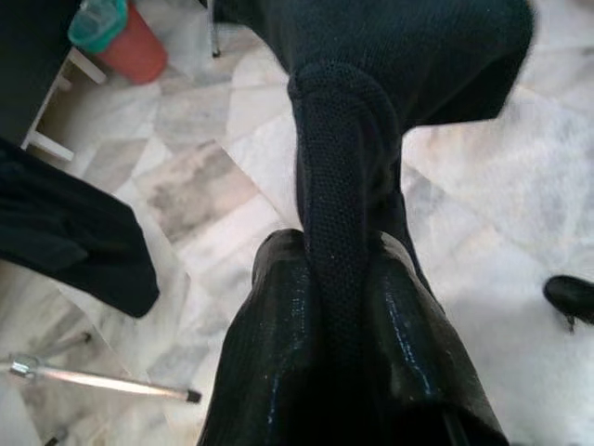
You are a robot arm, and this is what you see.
1. What is the depth value of the spot at (53, 334)? (Unit: inches) Digits only.
46.5
2. Is the distance from the camera to the spot at (572, 349) smaller than the distance from the camera to the spot at (307, 23)?
no
3. In this picture, how far from the camera is the spot at (498, 132)? (Unit: inches) Digits only.
34.6
4. What's the range from the camera to the spot at (219, 268)? (Unit: inches) Digits only.
40.2
5. What distance is the spot at (211, 143) from the camera at? (Unit: inches) Digits only.
47.8
